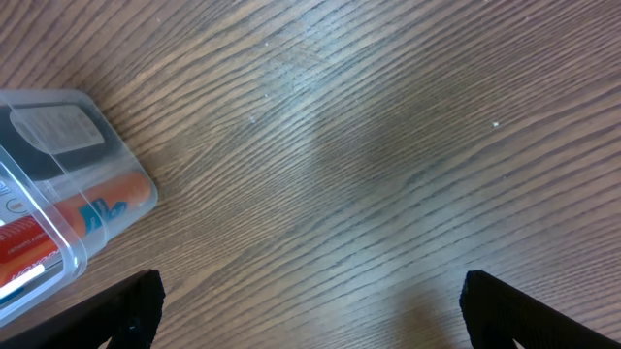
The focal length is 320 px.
Do I correct left or right to get aligned with the container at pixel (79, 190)? left
I want to know how far the container is from the camera. (in inches) A rough figure will do. 8 inches
